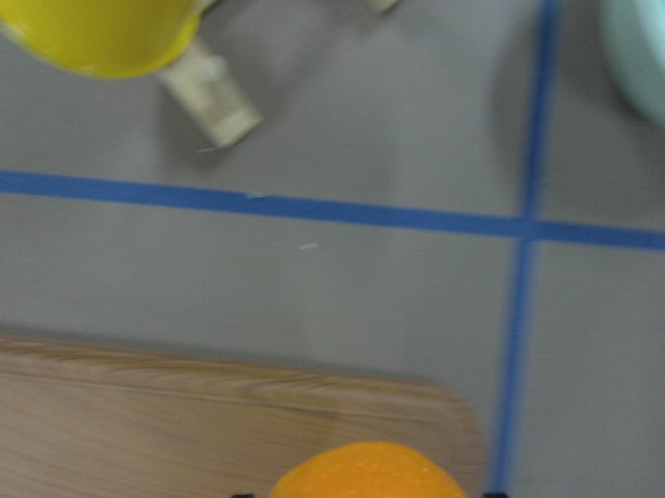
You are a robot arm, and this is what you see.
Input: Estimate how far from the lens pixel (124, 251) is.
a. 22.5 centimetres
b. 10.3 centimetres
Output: a
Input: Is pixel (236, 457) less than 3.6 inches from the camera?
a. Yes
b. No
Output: b
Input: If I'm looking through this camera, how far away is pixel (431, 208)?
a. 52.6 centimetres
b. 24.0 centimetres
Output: b
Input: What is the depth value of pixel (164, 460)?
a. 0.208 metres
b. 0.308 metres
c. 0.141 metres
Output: a
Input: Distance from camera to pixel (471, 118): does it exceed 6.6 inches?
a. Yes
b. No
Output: a
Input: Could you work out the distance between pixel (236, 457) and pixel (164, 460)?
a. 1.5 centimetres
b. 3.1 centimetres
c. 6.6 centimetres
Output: b
